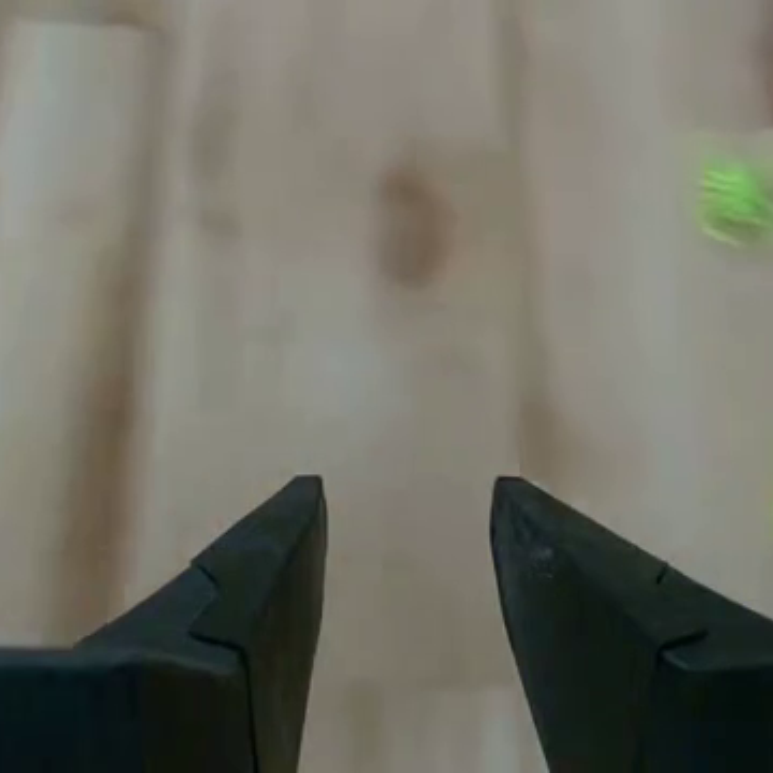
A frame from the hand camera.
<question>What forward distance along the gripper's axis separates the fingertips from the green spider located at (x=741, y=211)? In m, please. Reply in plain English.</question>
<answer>The forward offset of the green spider located at (x=741, y=211) from the gripper's fingertips along the approach axis is 0.097m.</answer>
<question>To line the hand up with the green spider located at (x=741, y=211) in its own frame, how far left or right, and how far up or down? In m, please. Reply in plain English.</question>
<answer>The alignment correction needed for the green spider located at (x=741, y=211) in the gripper's own frame is 0.095m to the right and 0.038m up.</answer>
